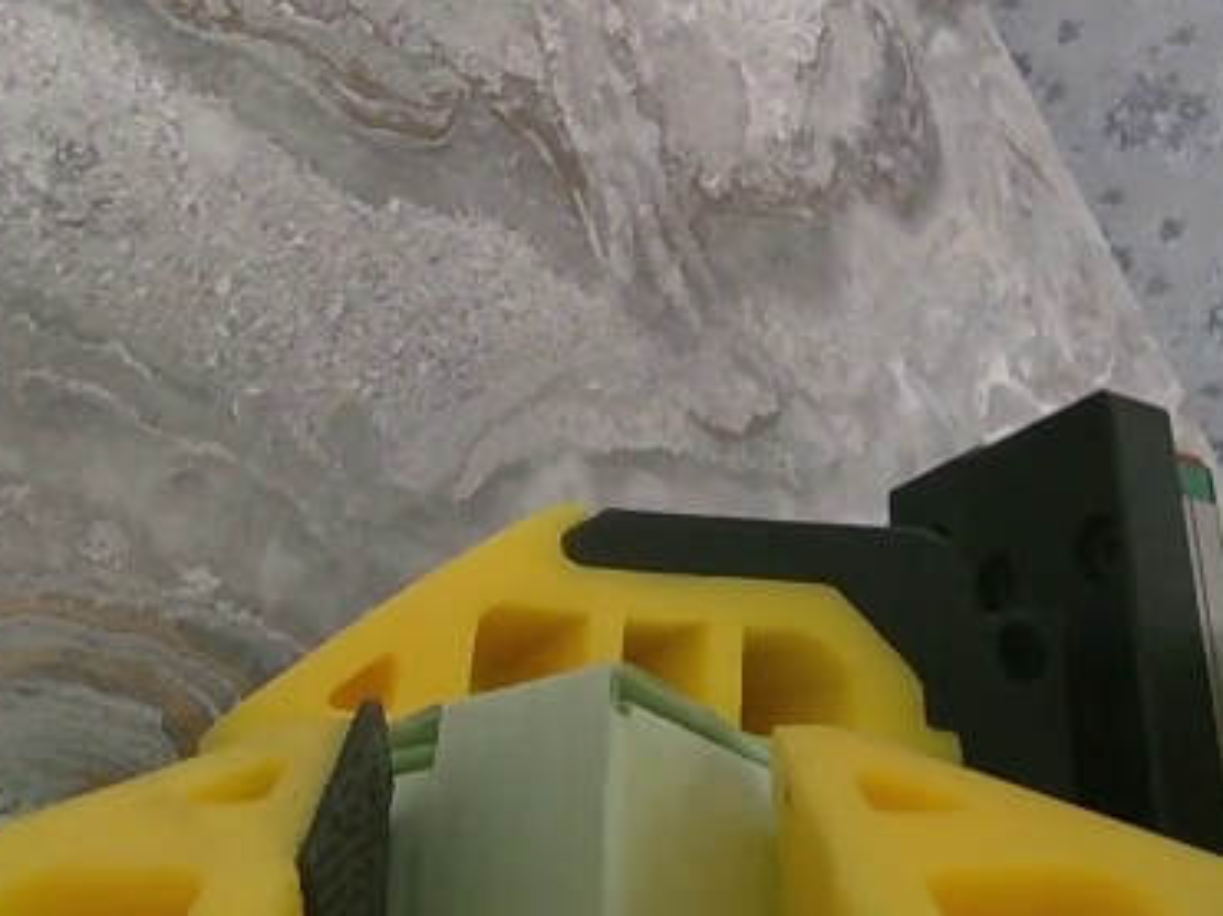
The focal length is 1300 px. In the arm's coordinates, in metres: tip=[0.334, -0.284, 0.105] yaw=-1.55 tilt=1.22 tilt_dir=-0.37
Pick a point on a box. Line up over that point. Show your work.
Box: pixel (595, 904)
Going straight down, the gripper lands at: (565, 798)
Offset right in the image ≈ -0.009 m (measured parallel to the ground, though from here the point appears right of the landing spot)
Offset up in the image ≈ -0.010 m
Image right, in the arm's axes = (cos(yaw), sin(yaw)) = (cos(-1.55), sin(-1.55)) = (0.021, -1.000)
Image up, in the arm's axes = (-sin(yaw), cos(yaw)) = (1.000, 0.021)
Move = offset right × image right + offset up × image up = -0.009 × (0.021, -1.000) + (-0.010) × (1.000, 0.021) = (-0.010, 0.009) m
Goal = tip + move = (0.334, -0.284) + (-0.010, 0.009) = (0.324, -0.275) m
Distance to move = √((-0.010)² + 0.009²) = 0.013 m
Lined up already (within 0.02 m)? 0.013 < 0.02, so yes
